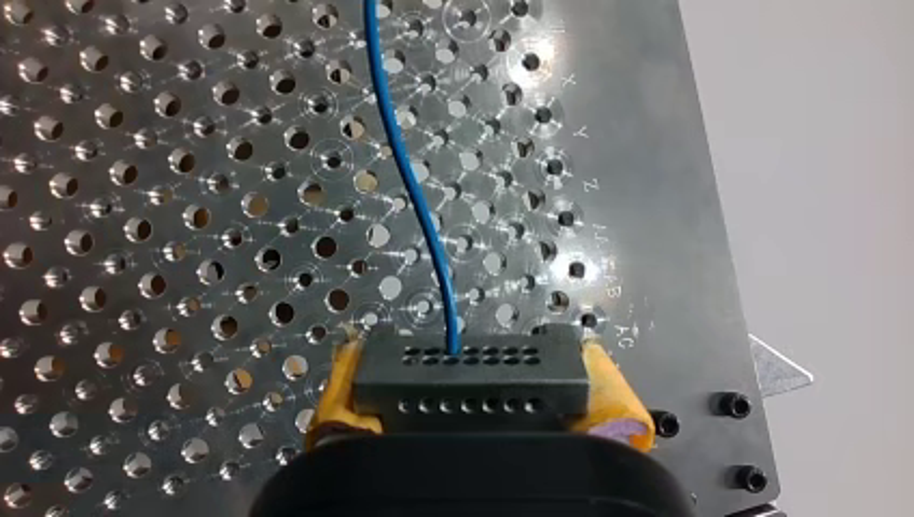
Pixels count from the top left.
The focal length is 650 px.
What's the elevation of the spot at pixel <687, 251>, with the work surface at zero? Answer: 0.0 cm
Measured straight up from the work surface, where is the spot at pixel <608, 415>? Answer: 13.4 cm
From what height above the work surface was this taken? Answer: 23.9 cm
